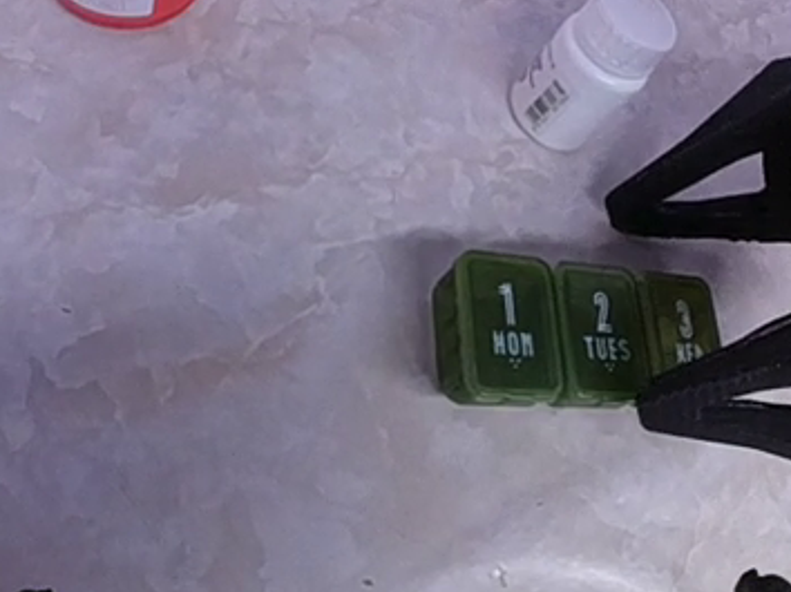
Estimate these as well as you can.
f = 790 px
| the small white bottle width (real) | 2.9 cm. |
| the small white bottle z-depth | 22.9 cm. |
